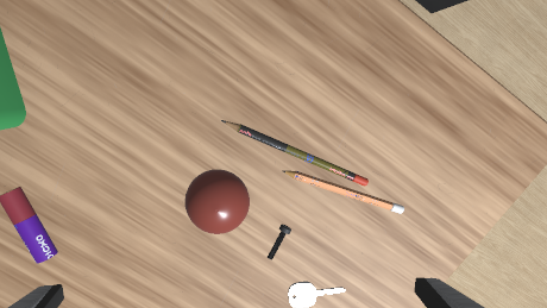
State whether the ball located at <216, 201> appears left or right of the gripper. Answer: left
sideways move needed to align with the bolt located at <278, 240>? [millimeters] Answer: right: 40
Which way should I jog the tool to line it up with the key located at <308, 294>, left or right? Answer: right
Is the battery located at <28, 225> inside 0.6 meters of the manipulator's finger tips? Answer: yes
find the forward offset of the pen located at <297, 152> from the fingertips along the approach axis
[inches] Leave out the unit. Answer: 10.8
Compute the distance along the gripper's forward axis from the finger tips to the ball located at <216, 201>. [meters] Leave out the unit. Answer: 0.223
